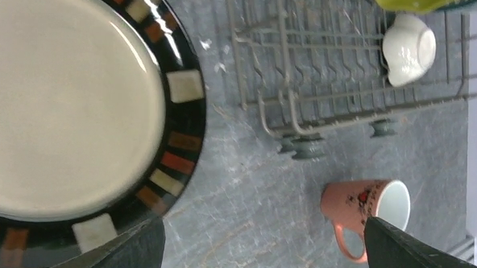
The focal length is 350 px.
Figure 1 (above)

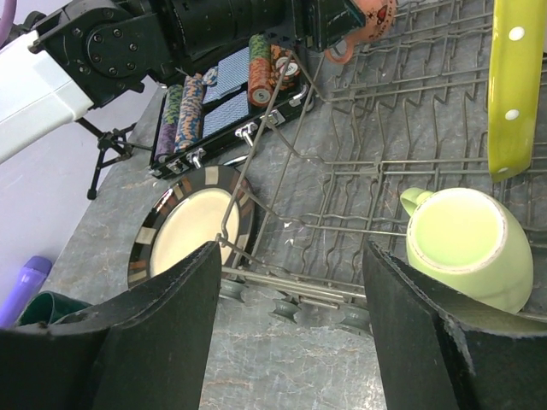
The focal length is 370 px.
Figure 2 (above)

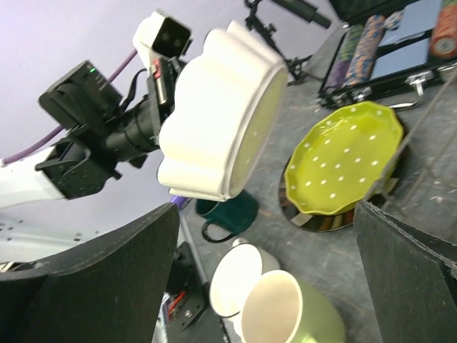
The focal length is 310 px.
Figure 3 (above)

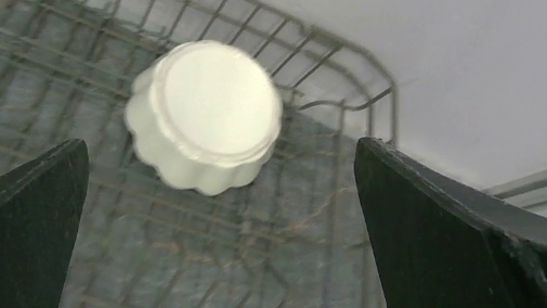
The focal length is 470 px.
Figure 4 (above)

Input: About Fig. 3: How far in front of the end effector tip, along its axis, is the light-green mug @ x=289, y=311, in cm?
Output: About 1.7 centimetres.
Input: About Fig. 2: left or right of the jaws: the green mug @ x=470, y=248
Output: The answer is right.
